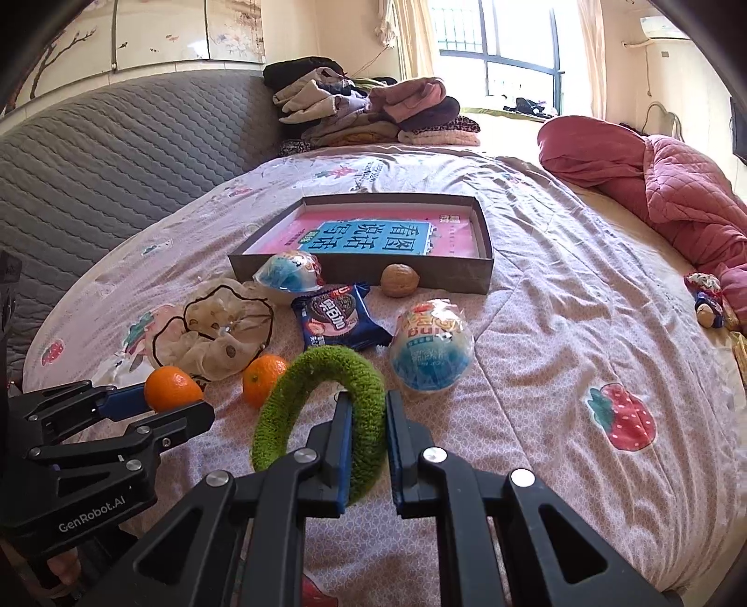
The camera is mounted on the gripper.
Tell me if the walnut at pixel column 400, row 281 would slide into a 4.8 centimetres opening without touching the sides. yes
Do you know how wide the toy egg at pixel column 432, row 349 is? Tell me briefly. Somewhere near 5.3 centimetres.
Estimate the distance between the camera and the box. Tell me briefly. Roughly 25.6 centimetres from the viewpoint.
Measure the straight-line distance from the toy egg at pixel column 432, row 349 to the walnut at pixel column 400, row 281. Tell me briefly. My estimate is 10.8 centimetres.
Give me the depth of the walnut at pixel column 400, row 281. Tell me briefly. Estimated at 25.3 centimetres.
